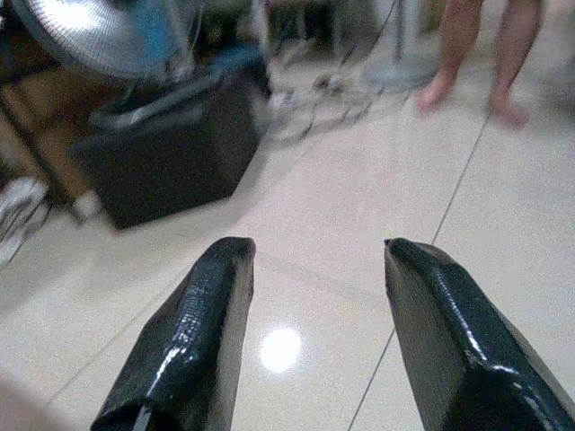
(1) Does the surface at (169,109) or the surface at (447,71) sit farther from the camera?
Solution: the surface at (447,71)
(2) How much larger is the depth of the surface at (491,105) than that of the surface at (143,77)?
Solution: around 0.306 m
(3) What depth would a depth sensor at the camera report for the surface at (216,112)?
Solution: around 0.989 m
(4) nearer the camera? the surface at (138,89) or the surface at (372,388)
Solution: the surface at (372,388)
(5) Length of the straight line joining the surface at (138,89) and the surface at (169,109)?
Solution: around 0.188 m
